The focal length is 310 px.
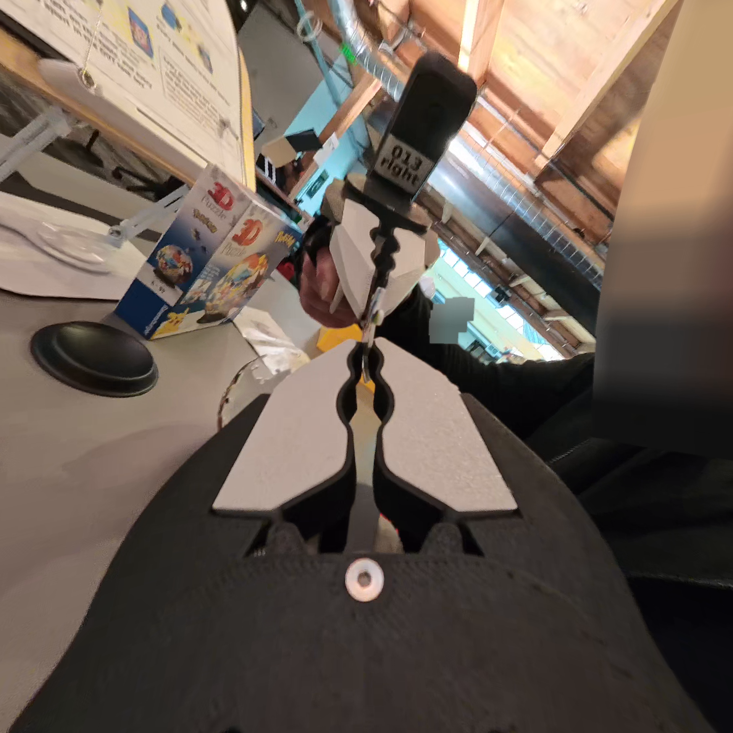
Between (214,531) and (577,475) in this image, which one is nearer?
(214,531)

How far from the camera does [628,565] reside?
19.9 centimetres

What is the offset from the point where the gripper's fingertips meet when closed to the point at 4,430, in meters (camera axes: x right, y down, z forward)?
(-0.223, 0.049, 0.046)

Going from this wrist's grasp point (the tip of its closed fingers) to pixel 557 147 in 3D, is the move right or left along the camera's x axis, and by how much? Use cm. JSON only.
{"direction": "right", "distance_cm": 192.0}

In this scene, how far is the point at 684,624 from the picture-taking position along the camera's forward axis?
0.166 metres

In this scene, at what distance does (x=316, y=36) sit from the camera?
429.1 centimetres

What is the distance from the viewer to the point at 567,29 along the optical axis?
256.9 centimetres

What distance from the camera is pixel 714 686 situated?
146 mm

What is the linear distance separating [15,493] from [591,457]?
406 millimetres

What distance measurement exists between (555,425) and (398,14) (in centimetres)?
507.1

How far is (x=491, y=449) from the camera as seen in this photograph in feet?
0.249

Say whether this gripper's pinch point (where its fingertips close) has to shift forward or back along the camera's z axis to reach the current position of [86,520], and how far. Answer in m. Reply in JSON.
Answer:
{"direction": "forward", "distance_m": 0.042}

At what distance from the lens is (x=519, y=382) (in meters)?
0.415

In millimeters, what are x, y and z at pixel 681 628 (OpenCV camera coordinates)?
(170, 141, 166)

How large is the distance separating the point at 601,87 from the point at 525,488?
3632mm

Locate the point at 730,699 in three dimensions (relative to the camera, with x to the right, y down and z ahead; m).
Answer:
(0.167, 0.153, 0.141)

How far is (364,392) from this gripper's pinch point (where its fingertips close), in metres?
0.621

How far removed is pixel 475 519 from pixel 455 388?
4.3 cm

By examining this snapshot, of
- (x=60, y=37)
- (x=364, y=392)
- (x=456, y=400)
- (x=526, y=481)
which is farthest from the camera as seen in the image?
(x=364, y=392)

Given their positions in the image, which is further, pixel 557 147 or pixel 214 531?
pixel 557 147

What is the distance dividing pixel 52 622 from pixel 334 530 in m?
0.220

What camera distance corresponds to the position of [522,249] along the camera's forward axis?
4.081 metres

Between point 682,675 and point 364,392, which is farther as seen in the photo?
point 364,392

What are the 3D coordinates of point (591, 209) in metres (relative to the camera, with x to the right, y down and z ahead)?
(2.641, -1.836, 3.603)

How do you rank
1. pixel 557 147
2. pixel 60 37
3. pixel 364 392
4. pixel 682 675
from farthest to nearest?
1. pixel 557 147
2. pixel 364 392
3. pixel 60 37
4. pixel 682 675

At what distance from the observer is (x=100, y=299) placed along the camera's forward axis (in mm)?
333

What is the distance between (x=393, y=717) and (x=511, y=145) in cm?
494.9
